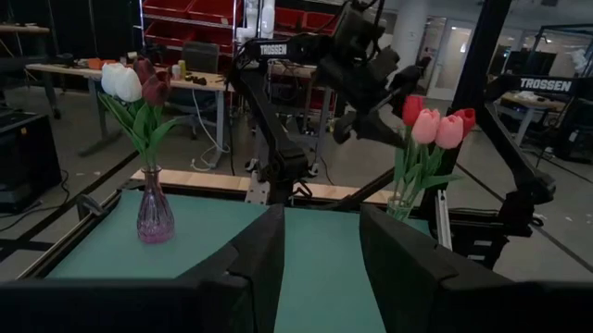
**Across and up/down, how far is the white tulip at (128, 87) from where the TCP is pointing? In inches, please. Just the number. Use signs: + is right and down.**
[-9.9, -0.8]

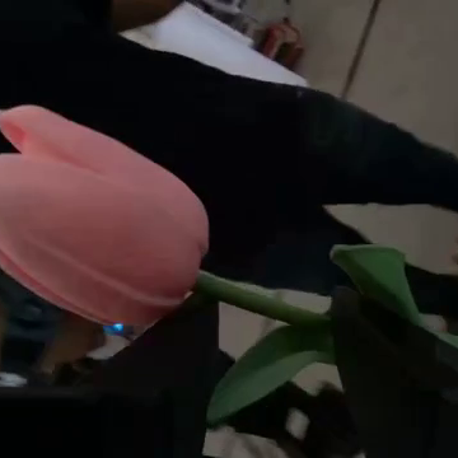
**Across and up/down, how far is the leaf at (295, 345) from where the TCP is pointing? In inches, please. Just the number. Positive means right and down.**
[0.2, 0.5]

